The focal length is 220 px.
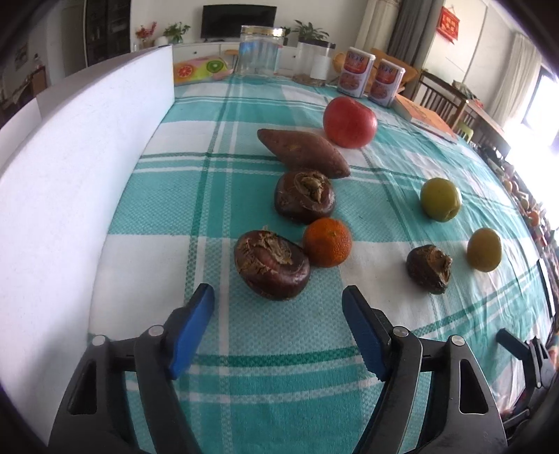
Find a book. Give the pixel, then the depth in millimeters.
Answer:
[428, 118], 405 millimeters

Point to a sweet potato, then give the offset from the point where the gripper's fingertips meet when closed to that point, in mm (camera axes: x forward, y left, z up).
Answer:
(303, 152), offset (45, -23, 102)

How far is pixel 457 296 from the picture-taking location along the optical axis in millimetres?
139

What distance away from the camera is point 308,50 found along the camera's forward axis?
0.33 metres

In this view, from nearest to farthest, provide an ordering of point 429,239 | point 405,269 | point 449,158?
point 405,269 < point 429,239 < point 449,158

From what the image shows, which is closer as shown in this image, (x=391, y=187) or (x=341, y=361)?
(x=341, y=361)

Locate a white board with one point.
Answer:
(80, 167)

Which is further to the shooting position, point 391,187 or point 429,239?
point 391,187

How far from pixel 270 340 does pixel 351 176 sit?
17.2 centimetres

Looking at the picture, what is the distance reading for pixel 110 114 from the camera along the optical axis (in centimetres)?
10.8

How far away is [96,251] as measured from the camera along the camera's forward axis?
112 millimetres

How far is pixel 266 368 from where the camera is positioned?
10.0 cm

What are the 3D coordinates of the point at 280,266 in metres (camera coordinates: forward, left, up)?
(0.111, -0.002, -0.018)

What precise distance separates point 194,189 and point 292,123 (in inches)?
6.53

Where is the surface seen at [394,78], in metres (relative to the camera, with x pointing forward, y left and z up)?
(0.349, -0.271, 0.353)

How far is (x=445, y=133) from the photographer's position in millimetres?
392

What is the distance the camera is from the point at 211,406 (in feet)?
0.27

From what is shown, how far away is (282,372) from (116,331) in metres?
0.10

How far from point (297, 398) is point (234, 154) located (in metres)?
0.20

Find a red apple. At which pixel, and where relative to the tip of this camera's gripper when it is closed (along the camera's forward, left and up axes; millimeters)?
(350,121), offset (78, -82, 157)

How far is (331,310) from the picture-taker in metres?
0.12

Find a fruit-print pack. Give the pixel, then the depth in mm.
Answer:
(201, 71), 314 mm
